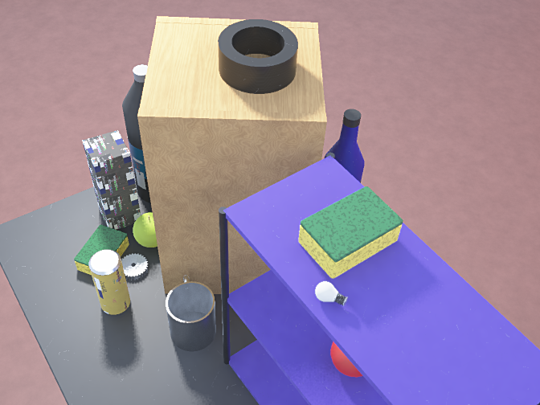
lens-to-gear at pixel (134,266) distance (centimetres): 123.4
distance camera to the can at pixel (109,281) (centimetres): 109.6
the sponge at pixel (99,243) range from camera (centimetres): 124.0
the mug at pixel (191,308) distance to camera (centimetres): 117.7
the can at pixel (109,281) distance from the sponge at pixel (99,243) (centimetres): 16.4
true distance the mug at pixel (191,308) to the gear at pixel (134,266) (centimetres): 14.7
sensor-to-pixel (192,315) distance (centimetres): 117.9
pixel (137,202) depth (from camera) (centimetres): 128.0
